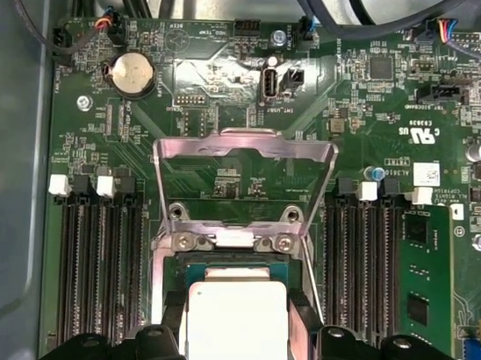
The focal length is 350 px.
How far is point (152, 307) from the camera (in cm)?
16.2
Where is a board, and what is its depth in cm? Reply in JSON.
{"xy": [365, 96], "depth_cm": 17.2}
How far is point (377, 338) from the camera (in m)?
0.16
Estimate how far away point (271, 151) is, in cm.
16.7
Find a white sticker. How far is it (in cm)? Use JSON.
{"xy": [426, 171], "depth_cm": 17.0}
